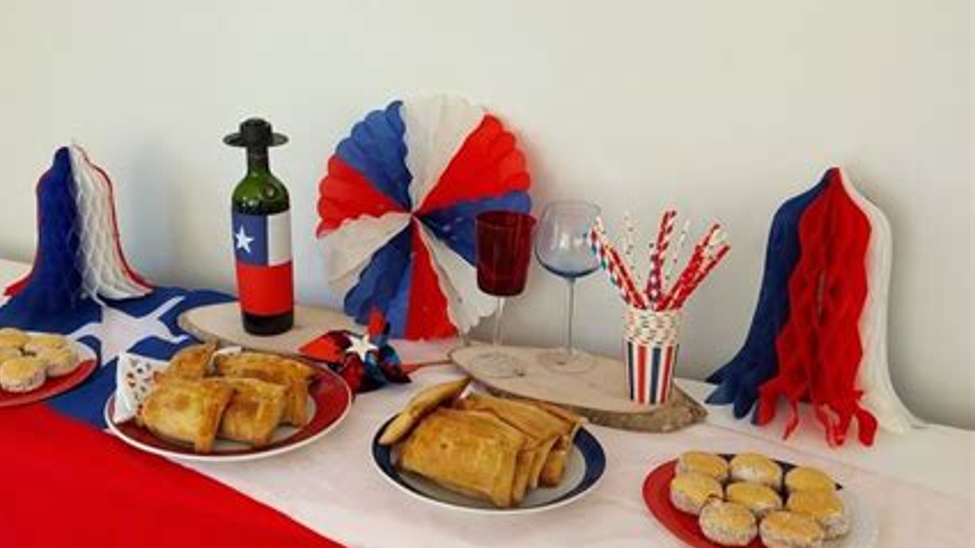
[INFO] longest side of the red plate at (x=237, y=450): 0.7 feet
[INFO] real length of the plate of empanadas at (x=223, y=404): 0.8 feet
